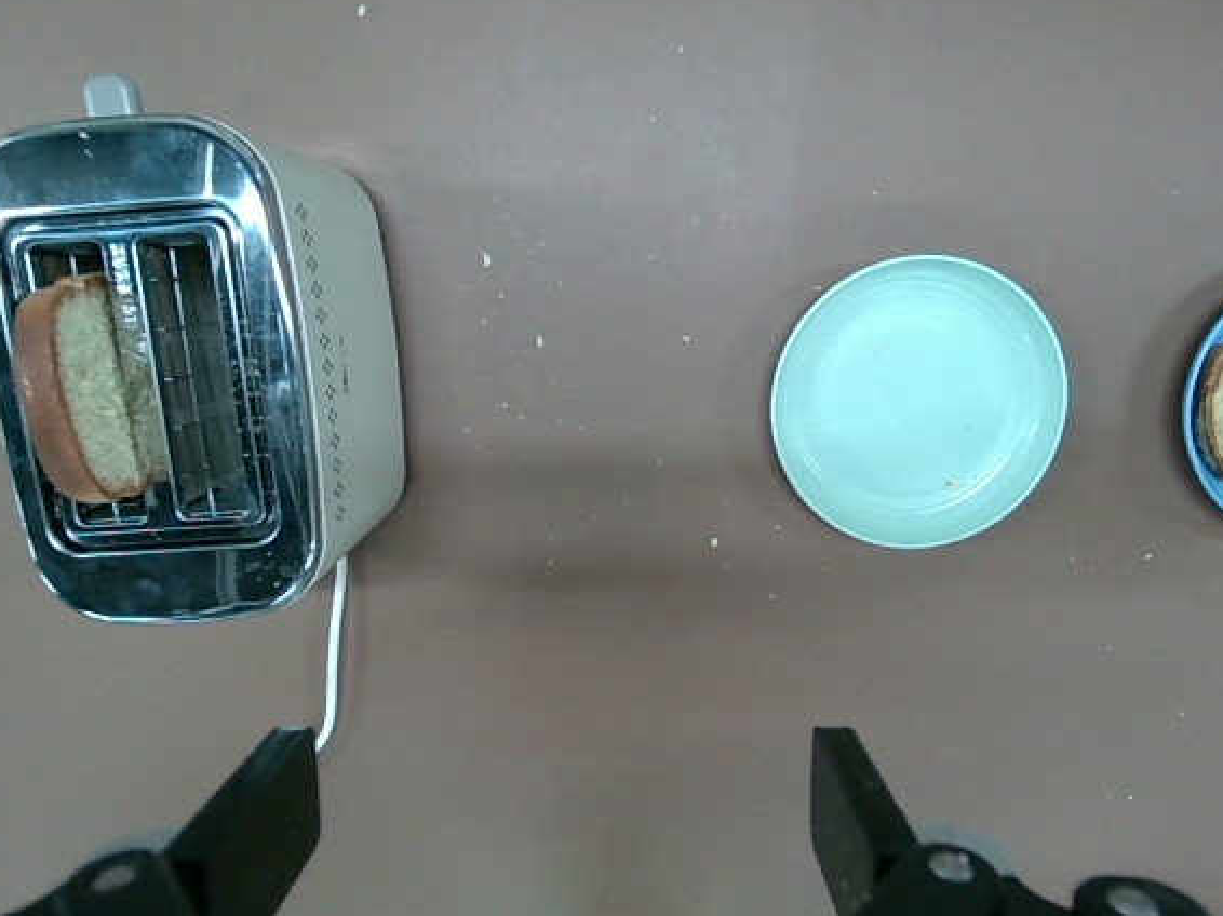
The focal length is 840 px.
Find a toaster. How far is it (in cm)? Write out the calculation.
Position in the image: (236, 247)
Endpoints: (157, 117), (228, 615)
Apparent size = sqrt((228 - 157)^2 + (615 - 117)^2) = 503 px
Real size: about 24.2 cm
Depth = focal length * real size / apparent size = 840 * 24.2 / 503 = 40.4 cm
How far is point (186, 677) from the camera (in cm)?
62.7
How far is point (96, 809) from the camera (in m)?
0.648
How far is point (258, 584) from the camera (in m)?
0.420
